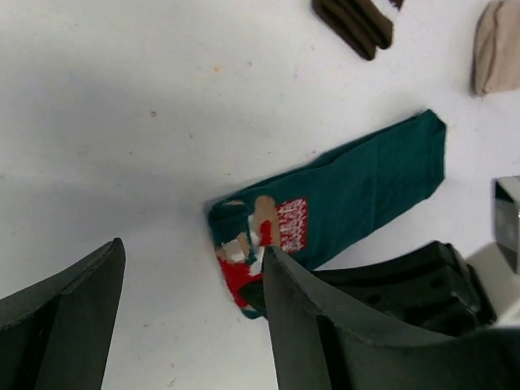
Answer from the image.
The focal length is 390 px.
* **sideways offset of the striped sock at [359, 1] from fingertips:** Right by 96 mm.
* **the teal sock at [313, 210] forward distance from tips along the approach axis:** 89 mm.
* **distance from camera to the striped sock at [359, 1]:** 231 mm.
* **forward gap from fingertips along the approach axis to the beige sock at [498, 43]:** 243 mm.
* **L/R of the beige sock at [498, 43] w.r.t. gripper:** Right.
* **required lateral move for the teal sock at [313, 210]:** Right.
